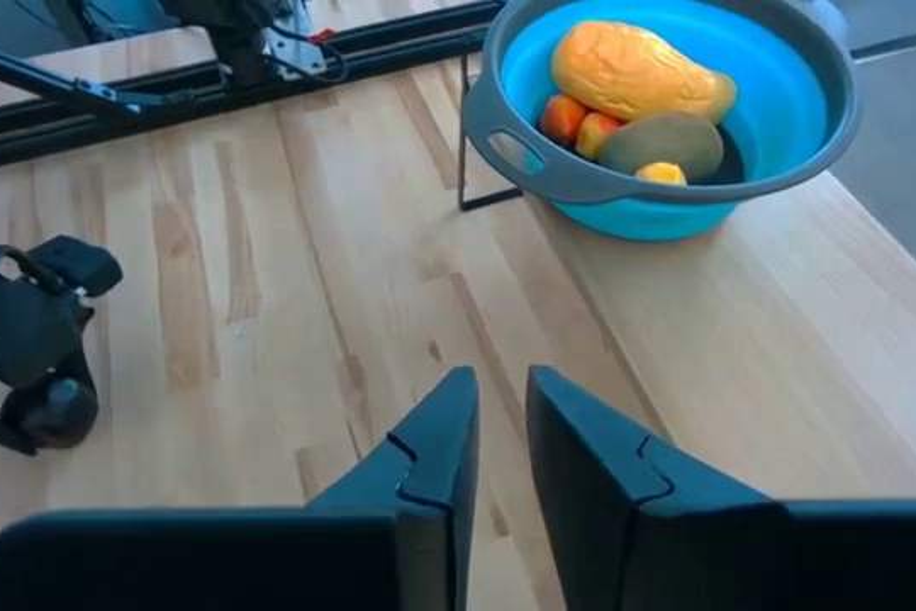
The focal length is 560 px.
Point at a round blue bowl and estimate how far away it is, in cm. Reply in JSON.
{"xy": [752, 39], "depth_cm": 34.4}
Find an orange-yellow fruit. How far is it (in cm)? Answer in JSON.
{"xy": [623, 70], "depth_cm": 33.3}
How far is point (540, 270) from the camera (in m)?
0.507
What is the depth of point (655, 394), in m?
0.285
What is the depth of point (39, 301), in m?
0.341
